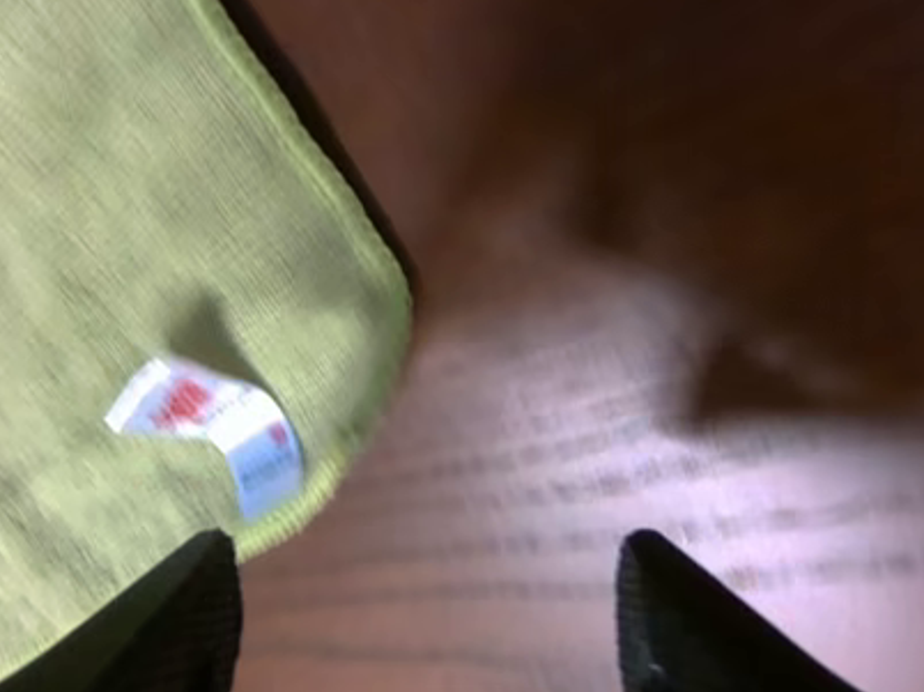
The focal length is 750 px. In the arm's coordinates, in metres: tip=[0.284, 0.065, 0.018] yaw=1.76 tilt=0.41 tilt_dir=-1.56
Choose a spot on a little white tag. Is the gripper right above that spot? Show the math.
Little white tag: pixel (180, 403)
Going straight down, the gripper lands at: (495, 466)
Error right in the image ≈ -0.066 m
Error up in the image ≈ -0.003 m
Image right, in the arm's axes = (cos(yaw), sin(yaw)) = (cos(1.76), sin(1.76)) = (-0.188, 0.982)
Image up, in the arm's axes = (-sin(yaw), cos(yaw)) = (-0.982, -0.188)
Move = error right × image right + error up × image up = -0.066 × (-0.188, 0.982) + (-0.003) × (-0.982, -0.188) = (0.015, -0.064) m
Target = tip + move = (0.284, 0.065) + (0.015, -0.064) = (0.299, 0.001) m
Distance to move = √(0.015² + (-0.064)²) = 0.066 m
Lined up (within 0.02 m)? 0.066 ≥ 0.02, so no
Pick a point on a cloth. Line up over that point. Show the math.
Cloth: pixel (21, 196)
Going straight down, the gripper lands at: (495, 466)
Error right in the image ≈ -0.099 m
Error up in the image ≈ 0.035 m
Image right, in the arm's axes = (cos(yaw), sin(yaw)) = (cos(1.76), sin(1.76)) = (-0.188, 0.982)
Image up, in the arm's axes = (-sin(yaw), cos(yaw)) = (-0.982, -0.188)
Move = error right × image right + error up × image up = -0.099 × (-0.188, 0.982) + 0.035 × (-0.982, -0.188) = (-0.016, -0.104) m
Target = tip + move = (0.284, 0.065) + (-0.016, -0.104) = (0.268, -0.039) m
Distance to move = √((-0.016)² + (-0.104)²) = 0.105 m
Lined up before the move (within 0.02 m)? 0.105 ≥ 0.02, so no
